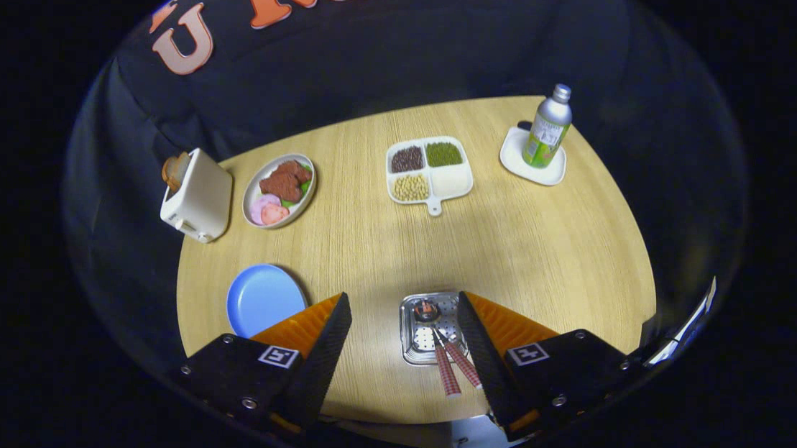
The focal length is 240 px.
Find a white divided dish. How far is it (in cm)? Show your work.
Pixel: (450, 180)
Edge pixels: (386, 183), (471, 171)
Size in pixels = √((471 − 386)² + (183 − 171)²) = 86 px
Actual size ≈ 16.2 cm
Depth = focal length × actual size / size in pixels = 240 × 16.2 / 86 = 45.2 cm
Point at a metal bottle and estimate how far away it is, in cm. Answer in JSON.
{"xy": [553, 113], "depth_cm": 28.7}
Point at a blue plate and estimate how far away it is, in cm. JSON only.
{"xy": [265, 299], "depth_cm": 35.0}
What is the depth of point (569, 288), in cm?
28.8
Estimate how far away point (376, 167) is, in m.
0.482
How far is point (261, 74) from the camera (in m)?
0.471
